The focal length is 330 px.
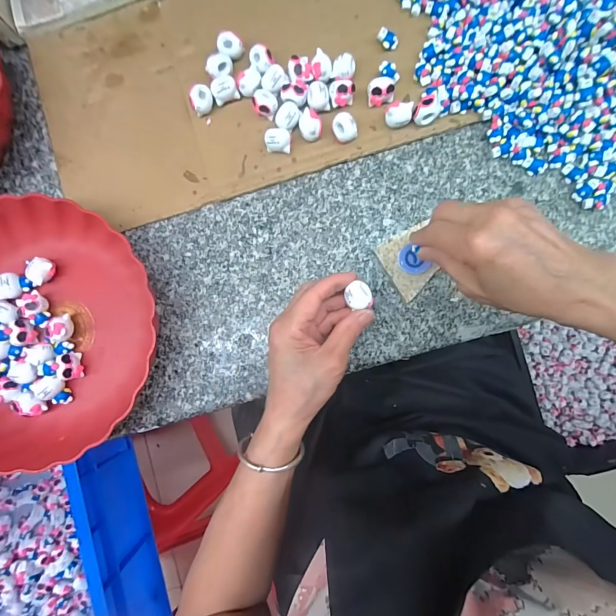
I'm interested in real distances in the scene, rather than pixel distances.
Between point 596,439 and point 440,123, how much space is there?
1.043 metres

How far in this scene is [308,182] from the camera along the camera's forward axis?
34.8cm

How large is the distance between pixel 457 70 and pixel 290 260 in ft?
0.815

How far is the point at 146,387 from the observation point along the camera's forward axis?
1.108ft

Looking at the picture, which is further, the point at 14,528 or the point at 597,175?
the point at 14,528

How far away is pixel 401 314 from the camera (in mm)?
334

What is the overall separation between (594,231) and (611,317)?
182mm

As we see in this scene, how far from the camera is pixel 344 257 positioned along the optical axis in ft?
1.119

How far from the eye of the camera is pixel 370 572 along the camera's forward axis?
18.4 cm

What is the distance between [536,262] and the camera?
21.4 centimetres

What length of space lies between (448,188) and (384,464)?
0.279 meters

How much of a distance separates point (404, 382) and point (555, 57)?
0.356 metres

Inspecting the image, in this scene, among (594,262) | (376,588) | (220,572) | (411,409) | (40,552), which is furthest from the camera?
(40,552)

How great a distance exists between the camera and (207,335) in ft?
1.119

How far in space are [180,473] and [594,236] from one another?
120.3cm

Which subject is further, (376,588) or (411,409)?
(411,409)

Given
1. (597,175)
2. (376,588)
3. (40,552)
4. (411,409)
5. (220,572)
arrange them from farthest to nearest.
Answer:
(40,552)
(411,409)
(597,175)
(220,572)
(376,588)

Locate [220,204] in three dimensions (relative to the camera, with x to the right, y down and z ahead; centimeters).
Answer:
(-9.2, -10.8, 35.0)

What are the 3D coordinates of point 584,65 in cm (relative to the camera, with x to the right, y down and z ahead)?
(25.9, -22.6, 31.3)

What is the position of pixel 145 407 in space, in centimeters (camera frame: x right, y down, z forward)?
(-16.6, 10.2, 33.9)

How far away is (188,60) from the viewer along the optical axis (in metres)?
0.359

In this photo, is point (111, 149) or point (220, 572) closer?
point (220, 572)

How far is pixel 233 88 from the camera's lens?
33.5 centimetres
